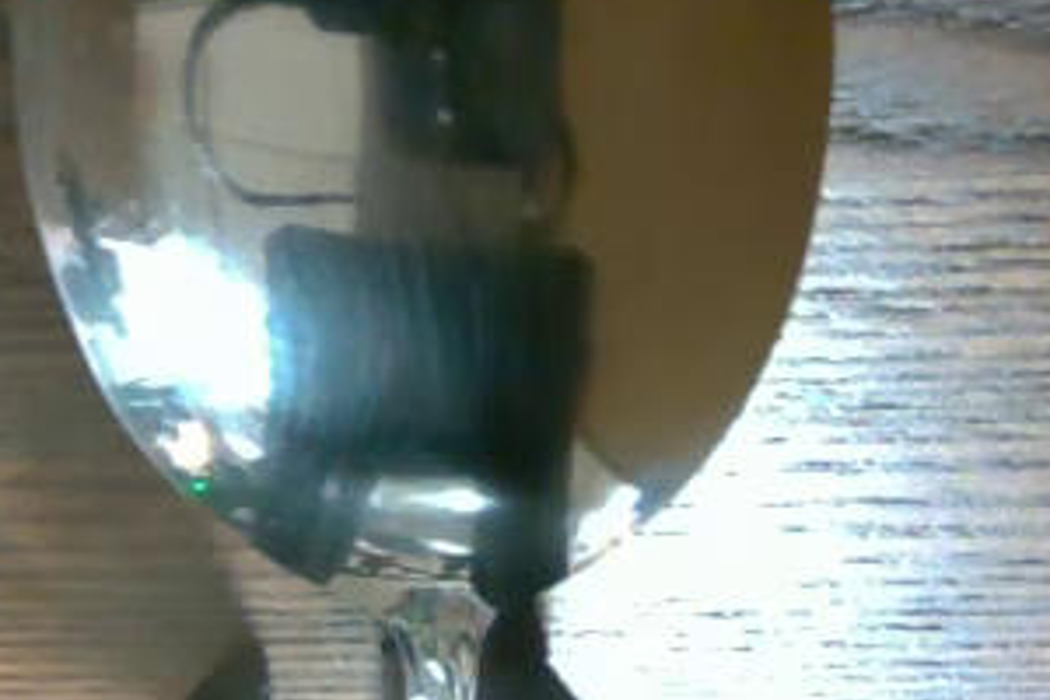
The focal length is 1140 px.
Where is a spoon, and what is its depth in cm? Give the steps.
Pixel: (425, 47)
Opposite edges: (64, 297), (789, 297)
Span in the image = 789 − 64 = 725 px
True span ≈ 4.2 cm
Distance from the camera = focal length × true span ÷ span in the image = 1140 × 4.2 ÷ 725 = 6.6 cm
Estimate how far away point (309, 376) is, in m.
0.066
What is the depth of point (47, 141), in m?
0.064
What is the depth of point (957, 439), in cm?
8.2
